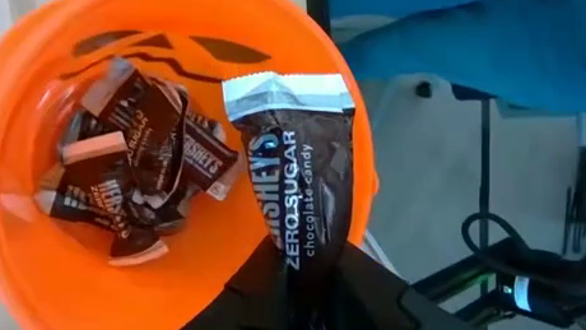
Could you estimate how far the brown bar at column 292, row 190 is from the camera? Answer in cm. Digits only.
8.7
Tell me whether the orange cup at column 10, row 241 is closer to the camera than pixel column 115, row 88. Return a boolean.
true
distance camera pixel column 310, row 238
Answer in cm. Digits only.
8.8
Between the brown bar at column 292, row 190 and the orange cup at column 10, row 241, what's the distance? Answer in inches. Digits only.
3.4
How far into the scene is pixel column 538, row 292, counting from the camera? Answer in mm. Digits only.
423
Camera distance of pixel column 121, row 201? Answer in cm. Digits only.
20.1
